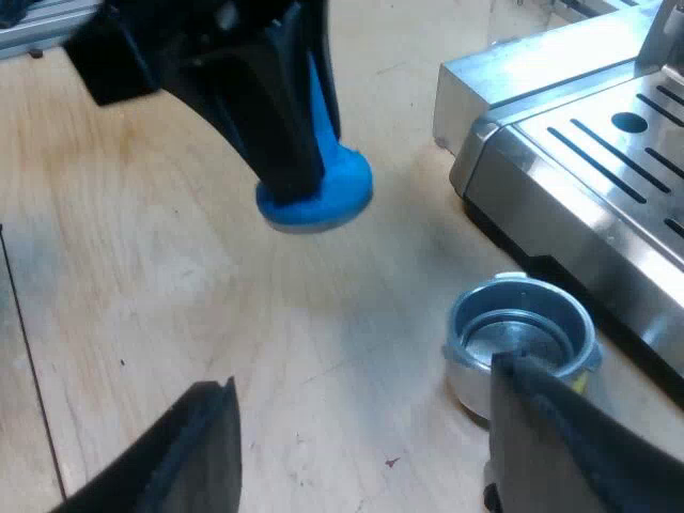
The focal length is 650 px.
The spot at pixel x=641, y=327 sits 11.2 inches from the camera.
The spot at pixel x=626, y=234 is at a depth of 11.4 inches.
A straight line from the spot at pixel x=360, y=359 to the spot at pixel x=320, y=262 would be 2.6 inches long.
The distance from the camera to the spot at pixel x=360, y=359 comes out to 12.2 inches.
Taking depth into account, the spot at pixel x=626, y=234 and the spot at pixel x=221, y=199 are 8.8 inches apart.
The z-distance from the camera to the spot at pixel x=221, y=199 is 15.3 inches.
